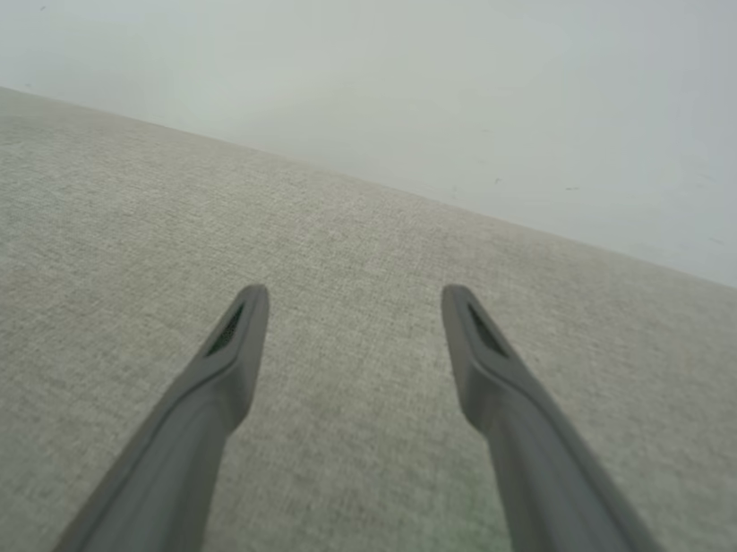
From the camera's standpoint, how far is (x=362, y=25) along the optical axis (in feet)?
1.430

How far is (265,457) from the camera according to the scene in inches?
4.03

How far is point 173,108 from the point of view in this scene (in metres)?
0.560

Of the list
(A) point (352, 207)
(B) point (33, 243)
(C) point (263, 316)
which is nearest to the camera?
(C) point (263, 316)

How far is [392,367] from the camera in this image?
135 millimetres

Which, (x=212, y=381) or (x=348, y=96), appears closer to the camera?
(x=212, y=381)

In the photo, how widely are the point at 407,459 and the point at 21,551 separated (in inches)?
3.23

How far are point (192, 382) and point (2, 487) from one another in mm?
51

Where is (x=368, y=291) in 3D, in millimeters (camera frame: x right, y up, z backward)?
(0, -6, -167)

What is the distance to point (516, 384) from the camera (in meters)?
0.077

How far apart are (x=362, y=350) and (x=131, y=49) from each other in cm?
59.6

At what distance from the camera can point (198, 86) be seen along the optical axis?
531mm

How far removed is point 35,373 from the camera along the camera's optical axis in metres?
0.109

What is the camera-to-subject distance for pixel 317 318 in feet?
0.485

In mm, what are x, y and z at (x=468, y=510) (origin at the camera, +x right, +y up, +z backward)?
(23, -54, -101)

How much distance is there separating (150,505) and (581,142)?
1.504ft

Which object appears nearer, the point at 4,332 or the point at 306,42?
the point at 4,332

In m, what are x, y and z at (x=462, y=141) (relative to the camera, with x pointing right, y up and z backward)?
(0.097, 0.140, -0.456)

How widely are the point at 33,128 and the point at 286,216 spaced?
19.3cm

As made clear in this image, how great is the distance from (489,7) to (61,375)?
1.430 ft

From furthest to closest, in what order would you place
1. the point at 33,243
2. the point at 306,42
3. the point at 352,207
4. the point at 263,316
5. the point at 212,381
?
the point at 306,42
the point at 352,207
the point at 33,243
the point at 263,316
the point at 212,381

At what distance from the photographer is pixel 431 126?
46.0 cm

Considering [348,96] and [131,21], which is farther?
[131,21]
